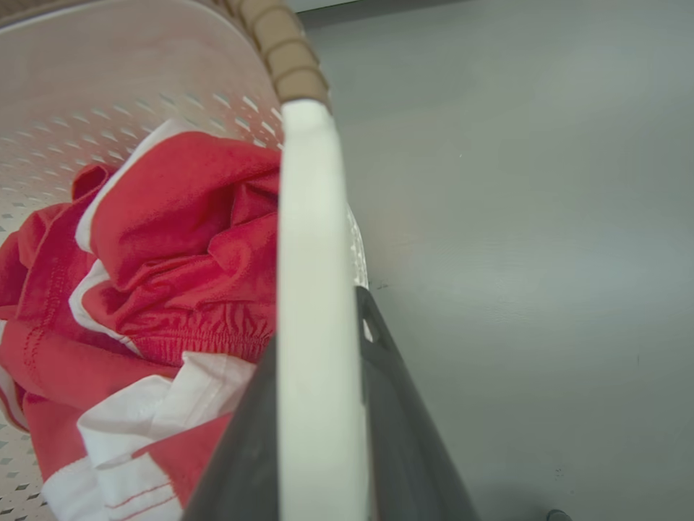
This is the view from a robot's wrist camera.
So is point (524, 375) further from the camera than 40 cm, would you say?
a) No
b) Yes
a
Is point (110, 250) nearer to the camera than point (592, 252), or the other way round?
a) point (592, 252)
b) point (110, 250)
b
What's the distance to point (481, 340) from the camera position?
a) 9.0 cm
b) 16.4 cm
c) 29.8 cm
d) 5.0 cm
c
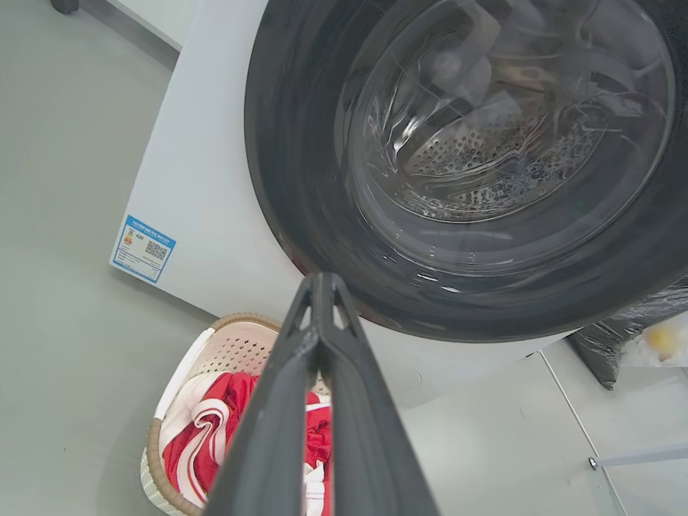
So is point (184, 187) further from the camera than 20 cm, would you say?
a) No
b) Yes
b
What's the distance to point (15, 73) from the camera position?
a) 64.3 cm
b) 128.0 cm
a
